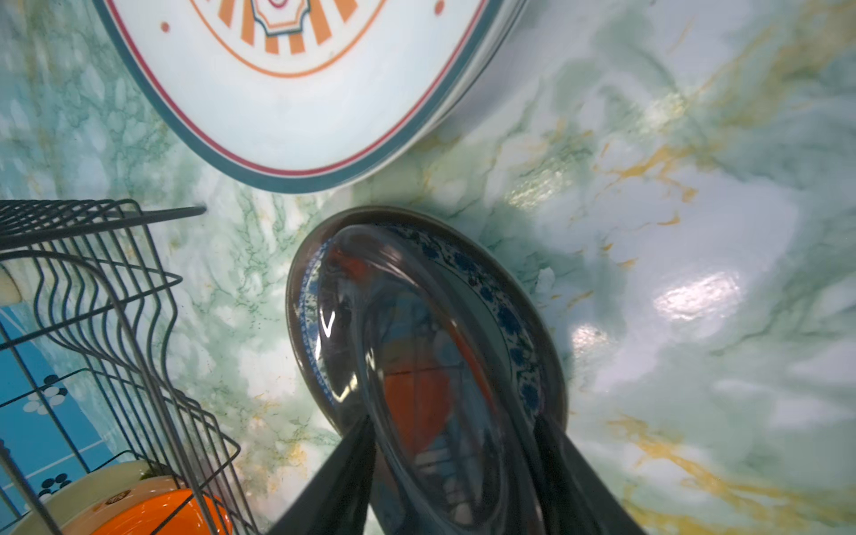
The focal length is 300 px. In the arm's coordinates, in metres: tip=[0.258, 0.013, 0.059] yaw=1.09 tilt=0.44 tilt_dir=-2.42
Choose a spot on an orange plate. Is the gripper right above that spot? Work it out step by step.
Orange plate: pixel (144, 517)
Where the gripper would land: (448, 430)
Error right in the image ≈ -0.344 m
Error up in the image ≈ -0.249 m
Image right, in the arm's axes = (cos(yaw), sin(yaw)) = (cos(1.09), sin(1.09)) = (0.462, 0.887)
Image up, in the arm's axes = (-sin(yaw), cos(yaw)) = (-0.887, 0.462)
Move = error right × image right + error up × image up = -0.344 × (0.462, 0.887) + (-0.249) × (-0.887, 0.462) = (0.062, -0.420) m
Target = tip + move = (0.258, 0.013) + (0.062, -0.420) = (0.320, -0.407) m
Length of the move = √(0.062² + (-0.420)²) = 0.425 m
Lined up (within 0.02 m)? 0.425 ≥ 0.02, so no
